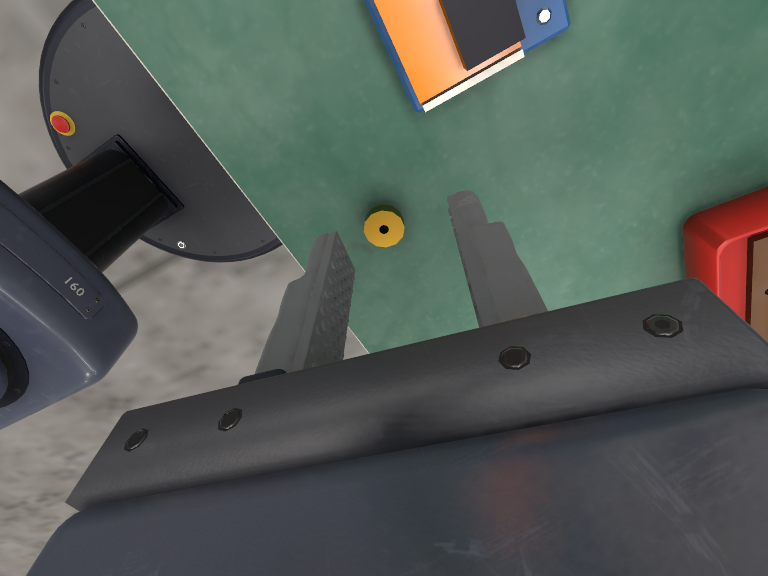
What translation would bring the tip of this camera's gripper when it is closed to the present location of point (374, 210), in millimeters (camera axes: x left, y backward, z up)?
(12, -110, 31)

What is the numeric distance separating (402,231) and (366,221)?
0.084ft

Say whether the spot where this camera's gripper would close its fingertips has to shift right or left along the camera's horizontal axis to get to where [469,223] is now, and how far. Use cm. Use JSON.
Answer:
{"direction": "right", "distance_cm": 2.1}

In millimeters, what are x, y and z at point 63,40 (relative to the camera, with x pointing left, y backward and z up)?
(591, -725, 456)

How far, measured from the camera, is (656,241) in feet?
0.946

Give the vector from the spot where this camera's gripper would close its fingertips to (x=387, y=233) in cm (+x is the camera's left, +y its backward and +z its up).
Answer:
(0.3, -11.5, 1.7)

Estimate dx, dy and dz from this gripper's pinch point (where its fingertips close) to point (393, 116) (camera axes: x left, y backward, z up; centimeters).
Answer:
(0.0, -8.5, 8.4)

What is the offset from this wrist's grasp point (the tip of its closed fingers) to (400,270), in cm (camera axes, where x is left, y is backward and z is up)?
(-0.7, -15.0, -0.7)

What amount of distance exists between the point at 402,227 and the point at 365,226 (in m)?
0.025

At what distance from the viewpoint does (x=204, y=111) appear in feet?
0.785

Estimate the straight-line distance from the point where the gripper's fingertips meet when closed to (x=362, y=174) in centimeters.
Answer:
12.1

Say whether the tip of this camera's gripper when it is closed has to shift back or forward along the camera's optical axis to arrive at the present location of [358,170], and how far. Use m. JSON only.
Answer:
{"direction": "forward", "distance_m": 0.105}

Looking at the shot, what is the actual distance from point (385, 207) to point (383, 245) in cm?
2.7

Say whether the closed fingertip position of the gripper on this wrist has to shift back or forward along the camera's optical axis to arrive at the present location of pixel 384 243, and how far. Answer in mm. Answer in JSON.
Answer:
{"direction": "forward", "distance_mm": 120}

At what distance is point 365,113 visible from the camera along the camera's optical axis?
0.239 m

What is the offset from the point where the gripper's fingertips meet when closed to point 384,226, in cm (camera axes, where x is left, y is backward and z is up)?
(0.5, -12.4, 2.3)

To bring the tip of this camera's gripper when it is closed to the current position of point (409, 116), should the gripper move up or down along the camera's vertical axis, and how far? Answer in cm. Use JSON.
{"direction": "up", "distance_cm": 8.4}

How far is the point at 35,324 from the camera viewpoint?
300mm

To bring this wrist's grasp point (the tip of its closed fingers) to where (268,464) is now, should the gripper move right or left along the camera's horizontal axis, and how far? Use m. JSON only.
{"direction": "left", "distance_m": 0.023}

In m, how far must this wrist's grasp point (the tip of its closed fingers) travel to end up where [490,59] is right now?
0.085
